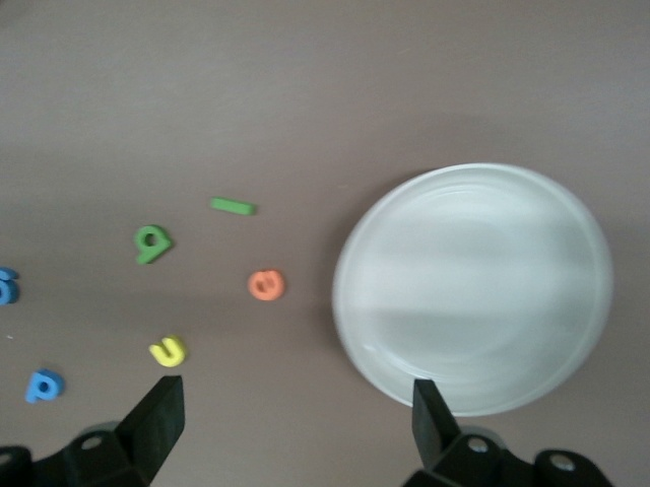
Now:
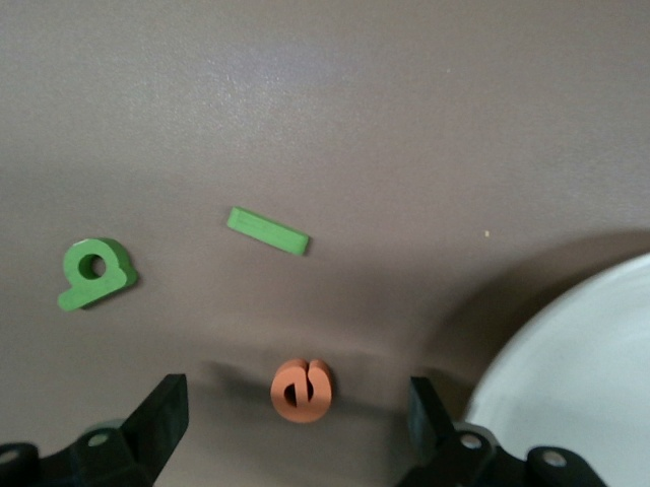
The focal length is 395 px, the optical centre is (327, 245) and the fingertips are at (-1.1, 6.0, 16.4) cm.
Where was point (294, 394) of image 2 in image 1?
[261, 285]
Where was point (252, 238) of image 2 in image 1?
[225, 211]
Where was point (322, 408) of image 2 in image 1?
[277, 291]
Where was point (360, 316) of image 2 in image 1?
[286, 240]
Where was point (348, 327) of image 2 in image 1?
[282, 247]
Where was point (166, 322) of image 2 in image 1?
[191, 263]
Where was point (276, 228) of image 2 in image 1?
[235, 204]
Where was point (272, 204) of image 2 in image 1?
[231, 192]
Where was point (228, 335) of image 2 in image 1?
[222, 264]
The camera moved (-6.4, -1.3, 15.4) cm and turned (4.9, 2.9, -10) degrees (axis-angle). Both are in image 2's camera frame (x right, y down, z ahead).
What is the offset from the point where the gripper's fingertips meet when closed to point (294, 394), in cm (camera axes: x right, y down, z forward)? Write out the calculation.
Same point in image 1: (261, 285)
Lens distortion: small
With the camera's turn undone = (261, 285) rotated by (-4.9, -2.9, 10) degrees = (230, 306)
Disparity in y = 306 - 394 = -88 px
Pixels from centre = 306 - 245 = 61 px
Depth = (focal length * move down - pixels from centre * move ahead) / disparity = (395 * (-1.3) - 61 * 15.4) / (-88) = (-513.5 - 939.4) / (-88) = -1452.9 / (-88) = 16.5 cm
Right of the camera = (x - centre x) * depth / focal length = (294 - 327) * 16.5 / 395 = -1.4 cm
Down from the camera = (y - centre y) * depth / focal length = (394 - 245) * 16.5 / 395 = 6.2 cm
From the fingertips = (right, down, depth) - fingertips = (-1.4, 6.2, 16.5) - (-1.1, 6.0, 16.4) = (-0.3, 0.2, 0.1) cm
Between the fingers? yes
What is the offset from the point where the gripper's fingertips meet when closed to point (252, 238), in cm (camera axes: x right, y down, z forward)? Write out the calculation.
Same point in image 1: (225, 211)
Lens distortion: small
With the camera's turn undone = (225, 211) rotated by (-4.9, -2.9, 10) degrees = (209, 225)
Disparity in x = 209 - 252 = -43 px
Pixels from centre = 209 - 327 = -118 px
Depth = (focal length * move right - pixels from centre * move ahead) / disparity = (395 * (-6.4) - (-118) * 15.4) / (-43) = (-2528 - (-1817.2)) / (-43) = -710.8 / (-43) = 16.5 cm
Right of the camera = (x - centre x) * depth / focal length = (252 - 327) * 16.5 / 395 = -3.1 cm
Down from the camera = (y - centre y) * depth / focal length = (238 - 245) * 16.5 / 395 = -0.3 cm
From the fingertips = (right, down, depth) - fingertips = (-3.1, -0.3, 16.5) - (-1.1, 6.0, 16.4) = (-2.0, -6.3, 0.1) cm
Between the fingers? no
